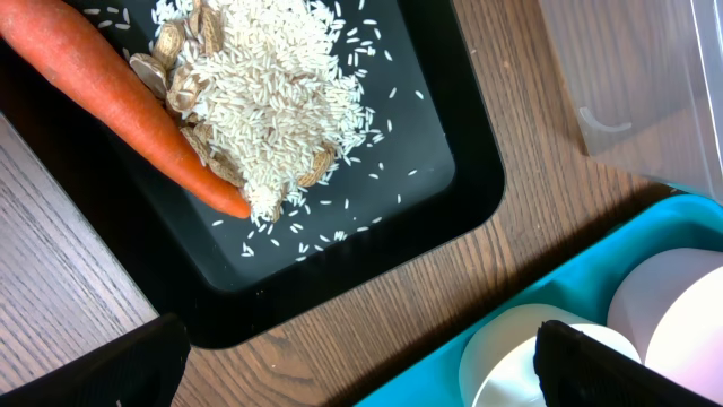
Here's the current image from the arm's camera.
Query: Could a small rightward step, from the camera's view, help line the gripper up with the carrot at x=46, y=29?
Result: no
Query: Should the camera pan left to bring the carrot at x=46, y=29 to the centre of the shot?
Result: yes
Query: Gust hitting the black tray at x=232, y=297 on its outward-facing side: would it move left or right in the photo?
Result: right
